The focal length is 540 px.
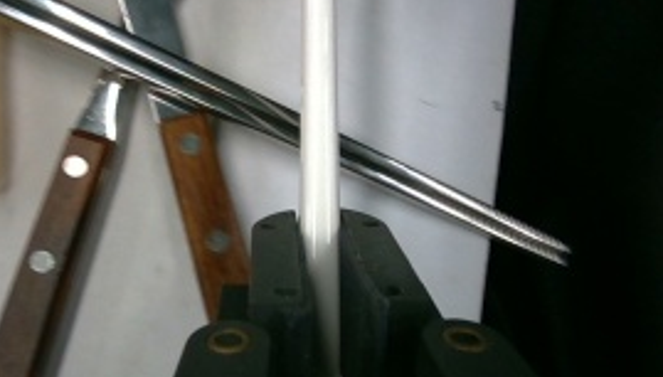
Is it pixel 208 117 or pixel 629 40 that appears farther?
pixel 629 40

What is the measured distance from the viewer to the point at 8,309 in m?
0.128

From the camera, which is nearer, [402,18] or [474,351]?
[474,351]

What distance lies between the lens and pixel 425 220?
5.99 inches

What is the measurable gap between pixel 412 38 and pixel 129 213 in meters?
0.098

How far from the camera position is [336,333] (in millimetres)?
88

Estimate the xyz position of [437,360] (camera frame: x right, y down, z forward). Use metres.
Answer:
(0.012, 0.020, 0.064)

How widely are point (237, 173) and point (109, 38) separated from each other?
5.1cm

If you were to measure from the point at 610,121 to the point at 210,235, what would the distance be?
0.158 m

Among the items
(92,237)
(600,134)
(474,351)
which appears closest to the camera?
(474,351)

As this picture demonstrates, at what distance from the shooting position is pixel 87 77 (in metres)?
0.154

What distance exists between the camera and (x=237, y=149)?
0.499ft

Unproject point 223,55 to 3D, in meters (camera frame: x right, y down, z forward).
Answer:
(-0.033, -0.040, 0.159)

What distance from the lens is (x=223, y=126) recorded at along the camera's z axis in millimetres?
153

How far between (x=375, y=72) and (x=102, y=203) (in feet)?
0.287

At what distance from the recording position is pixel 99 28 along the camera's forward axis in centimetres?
14.2

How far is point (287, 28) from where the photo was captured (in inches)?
6.41

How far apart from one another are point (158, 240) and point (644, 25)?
0.199 meters

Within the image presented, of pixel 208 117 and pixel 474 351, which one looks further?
pixel 208 117

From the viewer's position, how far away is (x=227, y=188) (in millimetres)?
143

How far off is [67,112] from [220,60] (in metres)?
0.048

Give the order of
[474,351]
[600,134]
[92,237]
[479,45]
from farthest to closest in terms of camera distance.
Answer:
[600,134]
[479,45]
[92,237]
[474,351]

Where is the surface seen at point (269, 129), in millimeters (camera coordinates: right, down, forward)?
(-17, -16, 145)
